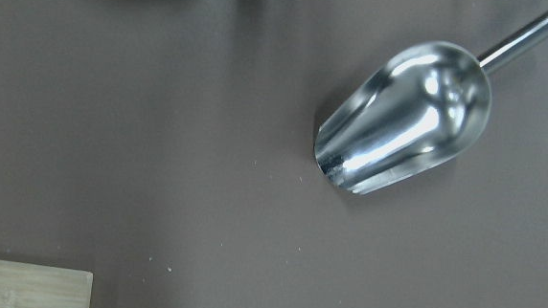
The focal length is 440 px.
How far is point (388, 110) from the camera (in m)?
0.378
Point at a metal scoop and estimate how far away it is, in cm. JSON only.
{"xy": [421, 109], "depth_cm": 37.8}
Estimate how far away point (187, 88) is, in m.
0.395
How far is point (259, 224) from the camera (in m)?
0.400
